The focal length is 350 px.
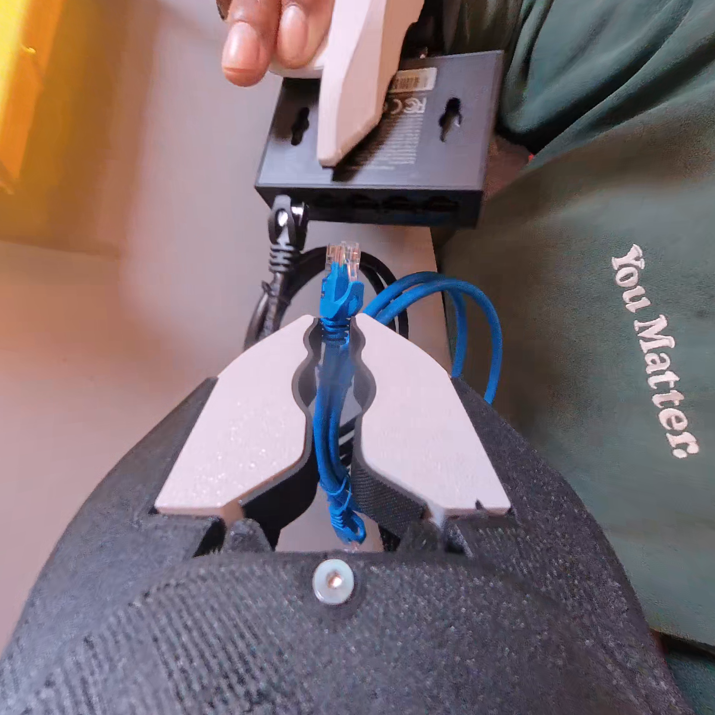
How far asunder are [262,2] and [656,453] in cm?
29.6

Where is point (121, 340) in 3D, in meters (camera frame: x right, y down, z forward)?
(-0.132, -0.010, 0.183)

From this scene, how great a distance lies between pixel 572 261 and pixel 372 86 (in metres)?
0.208

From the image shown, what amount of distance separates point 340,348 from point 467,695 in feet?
0.354

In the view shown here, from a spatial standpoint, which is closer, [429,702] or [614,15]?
[429,702]

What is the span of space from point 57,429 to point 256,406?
150 mm

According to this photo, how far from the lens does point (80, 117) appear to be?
0.619 ft

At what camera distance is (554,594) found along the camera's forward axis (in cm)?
5.6

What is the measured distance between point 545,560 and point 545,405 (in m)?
0.231

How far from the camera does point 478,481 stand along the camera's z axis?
0.071 metres

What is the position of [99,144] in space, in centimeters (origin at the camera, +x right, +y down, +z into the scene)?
(-15.5, -12.8, 19.2)

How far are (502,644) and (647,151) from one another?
302 millimetres

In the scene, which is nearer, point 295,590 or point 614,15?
point 295,590

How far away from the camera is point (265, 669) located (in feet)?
0.140

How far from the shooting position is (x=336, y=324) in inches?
5.34

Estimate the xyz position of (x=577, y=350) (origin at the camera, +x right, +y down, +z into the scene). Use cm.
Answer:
(15.0, -0.6, 25.1)

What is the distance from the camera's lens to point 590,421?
246 millimetres

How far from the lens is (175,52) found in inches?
8.80

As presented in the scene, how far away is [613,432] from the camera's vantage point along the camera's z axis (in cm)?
23.8

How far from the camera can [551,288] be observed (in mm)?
263
